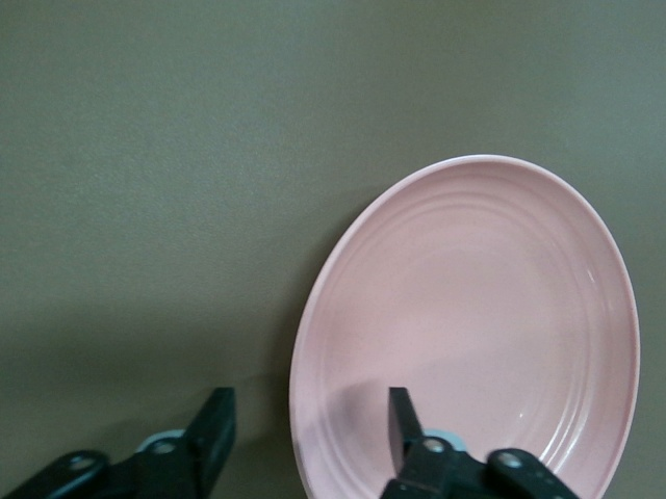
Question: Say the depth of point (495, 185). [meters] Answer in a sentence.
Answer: Looking through the camera, point (495, 185) is about 0.197 meters away.

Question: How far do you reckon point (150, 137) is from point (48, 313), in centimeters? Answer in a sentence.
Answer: The direct distance between point (150, 137) and point (48, 313) works out to 7.3 centimeters.

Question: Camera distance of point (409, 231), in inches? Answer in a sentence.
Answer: The distance from the camera to point (409, 231) is 7.4 inches.

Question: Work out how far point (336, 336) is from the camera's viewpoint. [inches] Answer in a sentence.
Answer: Measured from the camera, point (336, 336) is 6.9 inches away.

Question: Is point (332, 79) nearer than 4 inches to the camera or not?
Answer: no

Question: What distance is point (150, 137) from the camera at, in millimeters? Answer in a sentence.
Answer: The z-distance from the camera to point (150, 137) is 152 millimeters.

